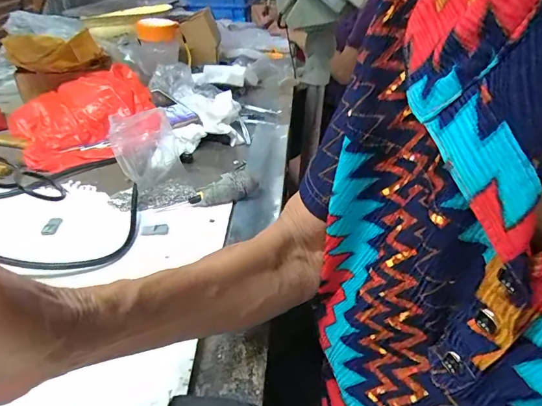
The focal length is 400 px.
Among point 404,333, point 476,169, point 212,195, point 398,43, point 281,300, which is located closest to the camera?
point 476,169

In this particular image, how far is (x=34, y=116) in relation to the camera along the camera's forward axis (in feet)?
2.068

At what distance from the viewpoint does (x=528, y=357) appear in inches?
7.04

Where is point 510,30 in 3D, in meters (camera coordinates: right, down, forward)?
(0.087, -0.063, 0.151)

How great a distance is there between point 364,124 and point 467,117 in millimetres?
71

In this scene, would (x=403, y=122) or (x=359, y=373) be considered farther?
(x=359, y=373)

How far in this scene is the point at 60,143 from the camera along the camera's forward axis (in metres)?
0.577

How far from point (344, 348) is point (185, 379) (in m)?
0.112

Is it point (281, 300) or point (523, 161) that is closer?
point (523, 161)

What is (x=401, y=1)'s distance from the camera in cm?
20.8

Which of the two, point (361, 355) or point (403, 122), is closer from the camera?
point (403, 122)

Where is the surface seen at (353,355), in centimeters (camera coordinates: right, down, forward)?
(5.4, 10.1, 26.4)

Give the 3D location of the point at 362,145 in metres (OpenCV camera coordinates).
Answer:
(0.052, -0.033, 0.234)

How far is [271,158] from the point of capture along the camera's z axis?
1.850 feet

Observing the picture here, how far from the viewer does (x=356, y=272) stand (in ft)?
0.935

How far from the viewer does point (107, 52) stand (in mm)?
792

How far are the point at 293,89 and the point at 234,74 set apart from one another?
5.36 inches

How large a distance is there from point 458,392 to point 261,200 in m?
0.301

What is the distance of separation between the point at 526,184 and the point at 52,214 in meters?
0.515

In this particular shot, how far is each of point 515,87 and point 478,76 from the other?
1.6 cm

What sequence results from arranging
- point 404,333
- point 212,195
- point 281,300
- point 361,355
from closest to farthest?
point 404,333, point 361,355, point 281,300, point 212,195

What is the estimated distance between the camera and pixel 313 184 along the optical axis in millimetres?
275

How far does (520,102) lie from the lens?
15.1 centimetres
